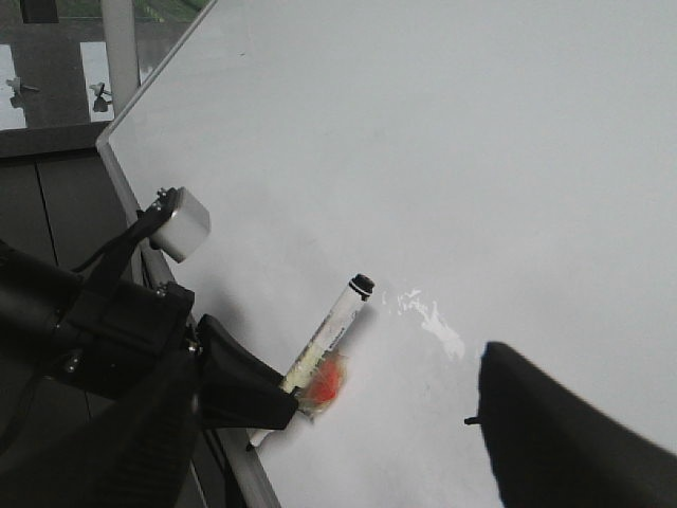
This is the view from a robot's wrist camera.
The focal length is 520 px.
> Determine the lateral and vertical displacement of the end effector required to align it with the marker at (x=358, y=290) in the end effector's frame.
Right: 1.2 centimeters, down: 7.0 centimeters.
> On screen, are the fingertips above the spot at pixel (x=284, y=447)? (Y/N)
Y.
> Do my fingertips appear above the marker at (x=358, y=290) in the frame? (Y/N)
N.
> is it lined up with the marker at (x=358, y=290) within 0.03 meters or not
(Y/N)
N.
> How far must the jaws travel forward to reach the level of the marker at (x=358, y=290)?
19.3 centimeters.
